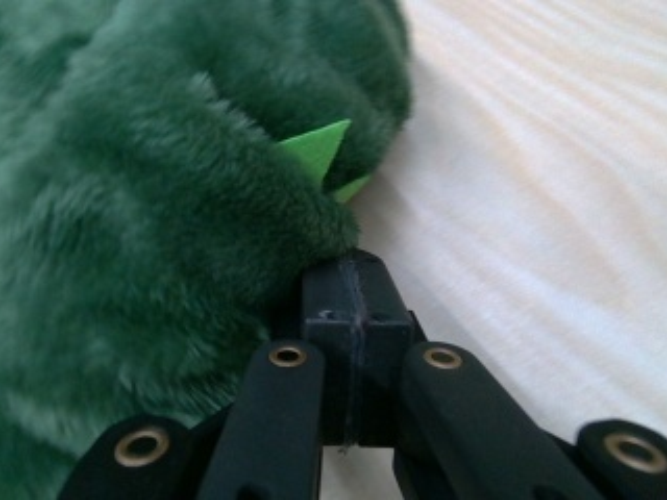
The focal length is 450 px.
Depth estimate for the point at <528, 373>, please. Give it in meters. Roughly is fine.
0.11 m or so.
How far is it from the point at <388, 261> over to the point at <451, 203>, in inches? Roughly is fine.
I get 1 in.
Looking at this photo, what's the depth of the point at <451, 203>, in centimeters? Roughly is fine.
Somewhere near 13 cm.
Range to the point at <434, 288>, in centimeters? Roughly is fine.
12 cm from the camera.
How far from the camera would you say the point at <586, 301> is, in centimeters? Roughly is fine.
Somewhere near 11 cm.
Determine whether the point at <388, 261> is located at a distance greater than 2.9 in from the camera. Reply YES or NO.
YES
